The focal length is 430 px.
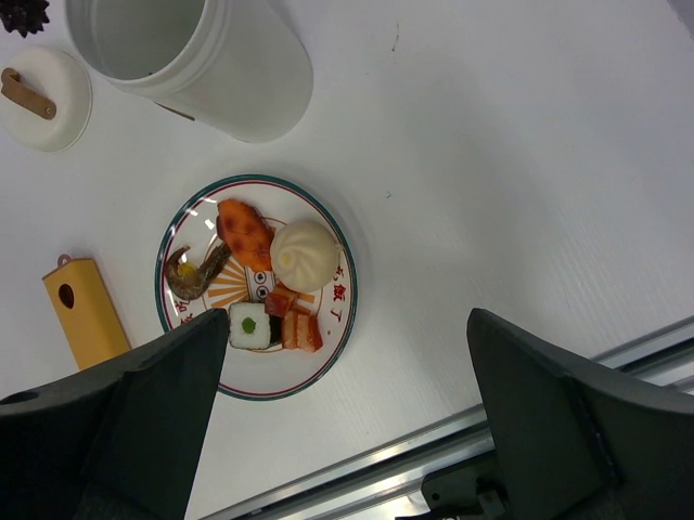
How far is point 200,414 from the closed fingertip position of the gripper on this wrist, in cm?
5.5

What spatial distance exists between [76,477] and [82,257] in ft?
1.509

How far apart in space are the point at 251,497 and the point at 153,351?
37.5 centimetres

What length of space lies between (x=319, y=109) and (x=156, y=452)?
0.331 meters

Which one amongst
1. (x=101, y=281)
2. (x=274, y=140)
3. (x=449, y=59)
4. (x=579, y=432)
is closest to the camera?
(x=579, y=432)

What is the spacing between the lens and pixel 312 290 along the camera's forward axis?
353 millimetres

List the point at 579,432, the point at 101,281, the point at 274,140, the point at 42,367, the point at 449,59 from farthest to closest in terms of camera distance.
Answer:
the point at 42,367, the point at 101,281, the point at 274,140, the point at 449,59, the point at 579,432

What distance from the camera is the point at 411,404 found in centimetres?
36.2

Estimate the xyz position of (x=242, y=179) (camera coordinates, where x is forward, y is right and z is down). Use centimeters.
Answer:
(37.5, -9.7, -7.6)

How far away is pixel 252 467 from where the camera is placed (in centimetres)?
40.8

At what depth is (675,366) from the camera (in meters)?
0.305

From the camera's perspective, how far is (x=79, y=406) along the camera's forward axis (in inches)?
2.74

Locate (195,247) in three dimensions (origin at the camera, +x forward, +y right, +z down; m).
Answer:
(0.401, -0.148, -0.016)

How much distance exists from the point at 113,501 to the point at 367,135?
0.328m

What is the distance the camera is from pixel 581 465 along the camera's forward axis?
0.077m

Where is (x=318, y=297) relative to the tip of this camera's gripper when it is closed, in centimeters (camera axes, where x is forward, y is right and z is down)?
(22.7, -2.8, 0.9)

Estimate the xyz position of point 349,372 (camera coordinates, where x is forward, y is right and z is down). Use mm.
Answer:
(376, -2, 95)

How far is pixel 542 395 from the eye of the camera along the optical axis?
0.303 feet

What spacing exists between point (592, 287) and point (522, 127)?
0.134 metres

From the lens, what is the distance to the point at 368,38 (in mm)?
358

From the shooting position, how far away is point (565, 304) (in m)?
0.325

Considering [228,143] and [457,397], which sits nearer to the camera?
[457,397]

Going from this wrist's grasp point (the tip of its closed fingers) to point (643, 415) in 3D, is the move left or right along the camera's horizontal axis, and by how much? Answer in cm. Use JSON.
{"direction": "right", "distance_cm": 4.4}

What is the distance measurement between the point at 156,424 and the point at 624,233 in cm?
33.3

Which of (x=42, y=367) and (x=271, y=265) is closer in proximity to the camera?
(x=271, y=265)

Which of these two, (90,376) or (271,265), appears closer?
(90,376)

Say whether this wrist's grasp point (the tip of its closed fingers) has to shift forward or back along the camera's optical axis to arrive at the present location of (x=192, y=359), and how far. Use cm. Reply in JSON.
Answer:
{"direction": "back", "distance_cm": 3.2}
